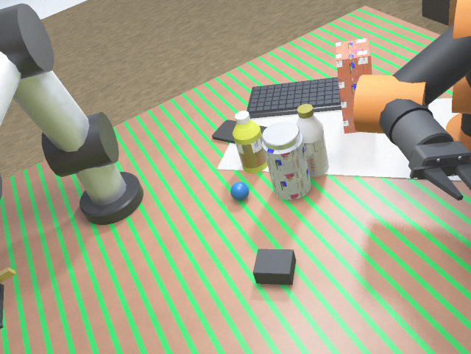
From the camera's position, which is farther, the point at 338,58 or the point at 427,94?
the point at 338,58

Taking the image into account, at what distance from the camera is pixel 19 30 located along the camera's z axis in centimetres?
71.6

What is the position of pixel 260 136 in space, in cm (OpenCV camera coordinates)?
(5.4, -8.5, 103.3)

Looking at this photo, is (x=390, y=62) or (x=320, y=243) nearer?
(x=320, y=243)

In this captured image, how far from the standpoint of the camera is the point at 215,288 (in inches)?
34.35

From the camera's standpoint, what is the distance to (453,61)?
0.754 metres

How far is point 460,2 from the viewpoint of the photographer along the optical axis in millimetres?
742

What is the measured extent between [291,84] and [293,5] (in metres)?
2.609

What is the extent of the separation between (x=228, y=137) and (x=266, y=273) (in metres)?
0.443

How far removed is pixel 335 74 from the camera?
1.296 metres

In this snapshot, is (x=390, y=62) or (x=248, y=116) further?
(x=390, y=62)

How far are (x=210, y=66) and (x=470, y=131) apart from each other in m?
2.483

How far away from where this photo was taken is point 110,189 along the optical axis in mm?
1046

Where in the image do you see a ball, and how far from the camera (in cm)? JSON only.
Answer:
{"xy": [239, 191], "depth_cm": 99.7}

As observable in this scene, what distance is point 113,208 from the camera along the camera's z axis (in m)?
1.050

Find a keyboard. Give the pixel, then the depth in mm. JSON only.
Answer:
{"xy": [294, 97], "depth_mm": 1231}

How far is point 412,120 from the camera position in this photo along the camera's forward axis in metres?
0.738

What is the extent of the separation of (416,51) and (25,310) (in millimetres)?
1117

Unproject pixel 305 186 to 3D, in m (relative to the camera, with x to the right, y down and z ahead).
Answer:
(0.141, 0.018, 0.973)
